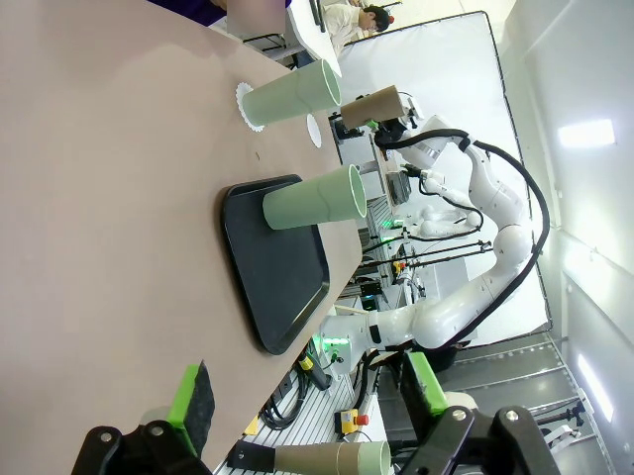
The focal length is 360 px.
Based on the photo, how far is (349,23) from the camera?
95.20 inches

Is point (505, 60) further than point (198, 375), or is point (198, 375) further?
point (505, 60)

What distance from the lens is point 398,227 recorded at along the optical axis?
2603 millimetres

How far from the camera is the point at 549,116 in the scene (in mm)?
3084

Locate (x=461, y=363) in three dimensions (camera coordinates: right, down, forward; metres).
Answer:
(1.854, 1.551, 4.130)

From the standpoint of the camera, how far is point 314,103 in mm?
560

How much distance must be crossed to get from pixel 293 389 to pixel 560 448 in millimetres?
3054

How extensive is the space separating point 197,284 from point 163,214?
93 millimetres

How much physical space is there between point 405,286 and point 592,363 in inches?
97.07

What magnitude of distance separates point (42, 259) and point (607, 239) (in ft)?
11.950

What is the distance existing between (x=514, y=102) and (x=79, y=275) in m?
4.224

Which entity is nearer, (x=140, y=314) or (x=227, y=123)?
(x=140, y=314)

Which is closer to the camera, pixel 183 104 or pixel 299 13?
pixel 183 104

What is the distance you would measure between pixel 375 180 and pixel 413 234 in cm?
72.7

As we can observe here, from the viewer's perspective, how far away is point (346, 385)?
121.9 centimetres

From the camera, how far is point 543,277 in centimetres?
376.9

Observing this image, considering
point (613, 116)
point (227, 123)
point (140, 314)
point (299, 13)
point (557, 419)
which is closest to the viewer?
point (140, 314)

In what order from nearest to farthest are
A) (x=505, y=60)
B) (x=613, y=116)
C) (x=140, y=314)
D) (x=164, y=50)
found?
(x=140, y=314) → (x=164, y=50) → (x=613, y=116) → (x=505, y=60)

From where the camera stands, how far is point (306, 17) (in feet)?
4.040

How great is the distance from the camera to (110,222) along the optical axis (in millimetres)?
304

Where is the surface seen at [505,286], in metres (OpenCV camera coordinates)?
(0.535, 0.126, 0.906)

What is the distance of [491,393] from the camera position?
343.0 centimetres

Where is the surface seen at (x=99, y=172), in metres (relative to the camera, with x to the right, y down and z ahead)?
(-0.206, -0.066, 0.297)
